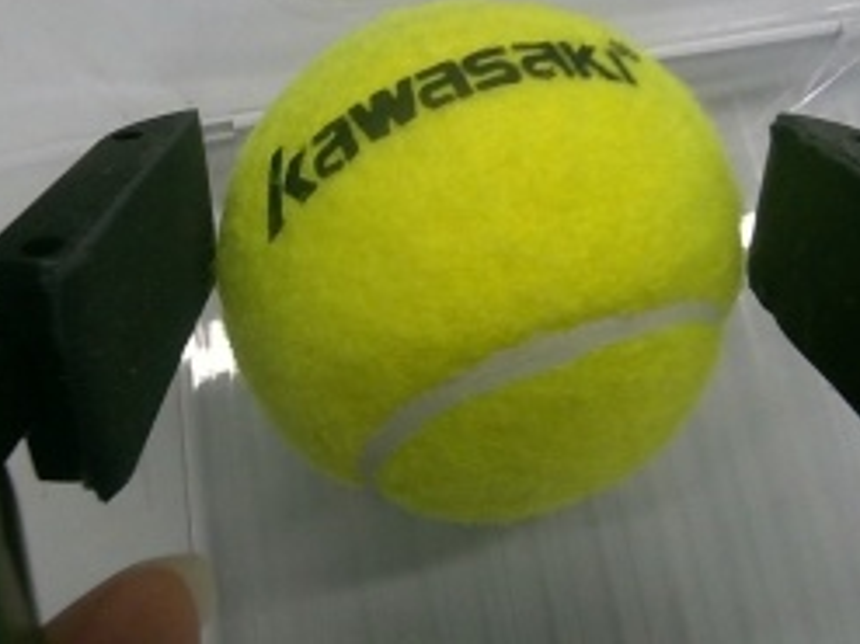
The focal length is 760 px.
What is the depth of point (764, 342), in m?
0.129
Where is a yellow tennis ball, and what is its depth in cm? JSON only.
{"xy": [482, 210], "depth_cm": 6.5}
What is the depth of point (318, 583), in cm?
11.8
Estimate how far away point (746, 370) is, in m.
0.128
